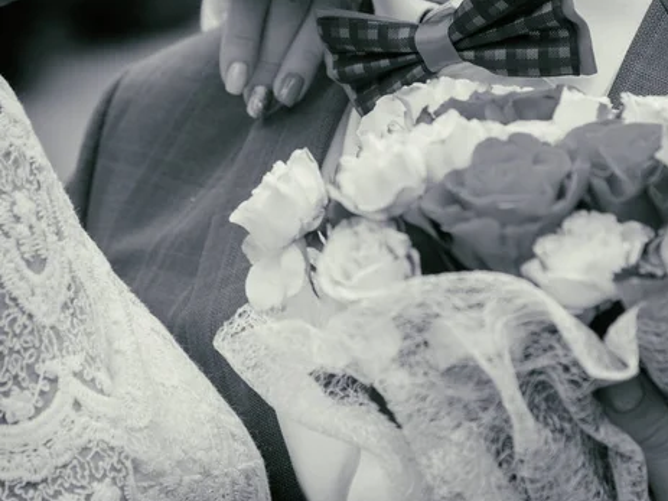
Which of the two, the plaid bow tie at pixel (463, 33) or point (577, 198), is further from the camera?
the plaid bow tie at pixel (463, 33)
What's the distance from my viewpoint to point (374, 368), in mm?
630 mm
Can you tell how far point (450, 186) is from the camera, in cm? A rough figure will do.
62 cm
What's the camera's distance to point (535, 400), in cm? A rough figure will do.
64 cm
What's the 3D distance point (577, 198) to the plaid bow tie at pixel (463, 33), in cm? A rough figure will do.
20 cm
